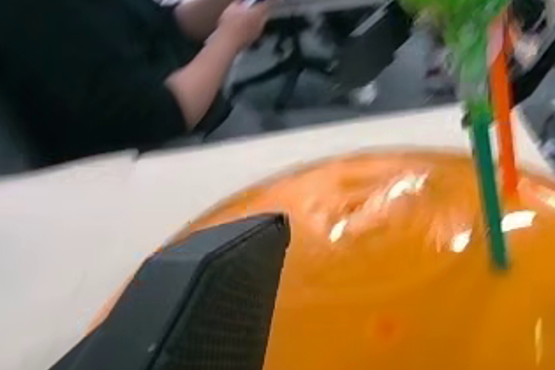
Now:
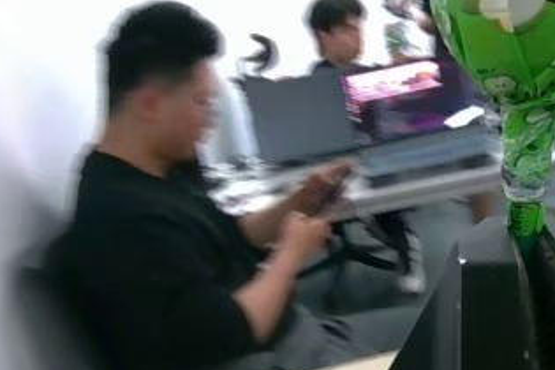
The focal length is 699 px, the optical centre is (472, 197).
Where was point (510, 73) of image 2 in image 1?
moved
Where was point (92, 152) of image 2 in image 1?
out of view
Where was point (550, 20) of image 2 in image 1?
moved
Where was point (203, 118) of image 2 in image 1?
out of view
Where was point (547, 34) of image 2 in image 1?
moved
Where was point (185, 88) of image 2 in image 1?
out of view
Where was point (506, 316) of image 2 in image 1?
on the gripper
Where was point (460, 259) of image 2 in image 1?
on the gripper
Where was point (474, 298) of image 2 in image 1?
on the gripper
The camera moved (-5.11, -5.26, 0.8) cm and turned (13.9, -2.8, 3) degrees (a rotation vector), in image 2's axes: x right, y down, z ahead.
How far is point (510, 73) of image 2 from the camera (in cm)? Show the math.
In image 1: it moved, so can't triangulate
Depth ≈ 9.0 cm
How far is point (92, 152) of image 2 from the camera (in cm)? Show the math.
In image 1: out of view, so can't triangulate
Depth ≈ 108.4 cm
